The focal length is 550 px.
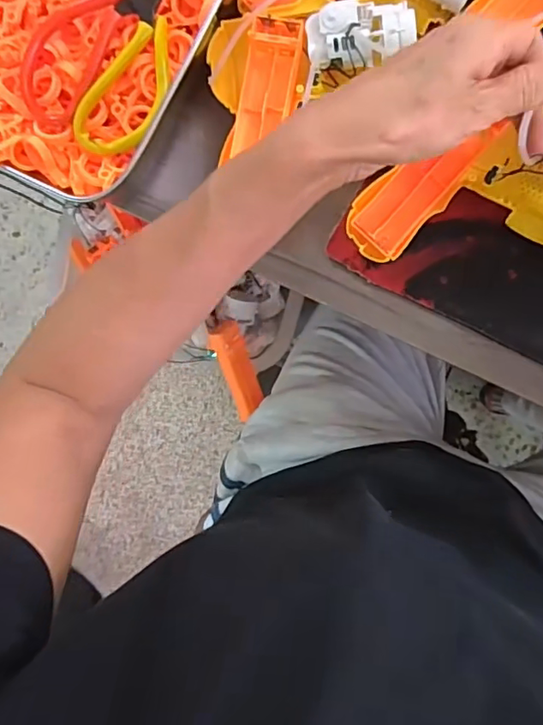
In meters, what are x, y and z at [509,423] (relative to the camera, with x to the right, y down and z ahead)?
(0.438, 0.111, 0.980)

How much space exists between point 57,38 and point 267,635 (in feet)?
1.213

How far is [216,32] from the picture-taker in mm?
354

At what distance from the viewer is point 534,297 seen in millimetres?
337

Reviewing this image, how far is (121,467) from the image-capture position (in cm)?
116.1

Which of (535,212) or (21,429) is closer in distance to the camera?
(21,429)

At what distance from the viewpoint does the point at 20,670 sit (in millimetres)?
192

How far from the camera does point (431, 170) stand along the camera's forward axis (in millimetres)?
326

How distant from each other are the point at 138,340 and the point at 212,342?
0.263 m

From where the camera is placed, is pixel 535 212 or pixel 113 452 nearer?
pixel 535 212

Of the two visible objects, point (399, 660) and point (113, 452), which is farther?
point (113, 452)

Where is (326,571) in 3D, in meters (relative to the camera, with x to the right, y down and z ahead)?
(0.026, 0.093, 0.253)

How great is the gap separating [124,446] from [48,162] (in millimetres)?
864

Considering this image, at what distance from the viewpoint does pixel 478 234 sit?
13.65 inches

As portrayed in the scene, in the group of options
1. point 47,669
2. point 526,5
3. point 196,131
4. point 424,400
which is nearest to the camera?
point 47,669

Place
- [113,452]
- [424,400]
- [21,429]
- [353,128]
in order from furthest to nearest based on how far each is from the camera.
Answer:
[113,452], [424,400], [21,429], [353,128]

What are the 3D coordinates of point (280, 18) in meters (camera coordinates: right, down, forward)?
(0.006, -0.224, 0.342)

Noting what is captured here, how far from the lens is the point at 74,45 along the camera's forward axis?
0.361m

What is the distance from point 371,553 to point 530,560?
0.460 ft

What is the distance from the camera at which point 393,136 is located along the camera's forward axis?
8.92 inches

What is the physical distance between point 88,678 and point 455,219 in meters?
0.312

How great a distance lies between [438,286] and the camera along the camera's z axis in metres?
0.350

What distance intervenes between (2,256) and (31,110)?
3.145 feet
